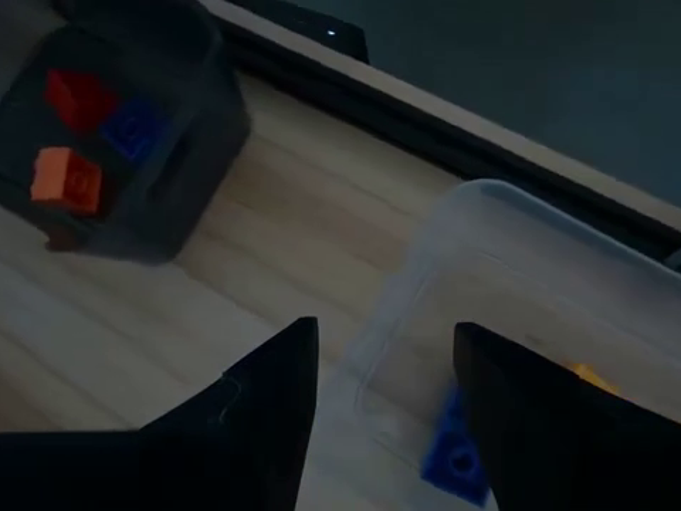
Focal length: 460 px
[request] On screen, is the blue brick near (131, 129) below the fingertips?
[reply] No.
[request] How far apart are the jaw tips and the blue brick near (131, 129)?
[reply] Around 24.5 centimeters to the blue brick near (131, 129).
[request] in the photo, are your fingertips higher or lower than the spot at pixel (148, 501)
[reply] The fingertips are higher in the photo.
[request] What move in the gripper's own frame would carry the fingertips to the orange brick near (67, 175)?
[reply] Should be 17.6 centimeters left, 0.7 centimeters up and 17.2 centimeters forward.
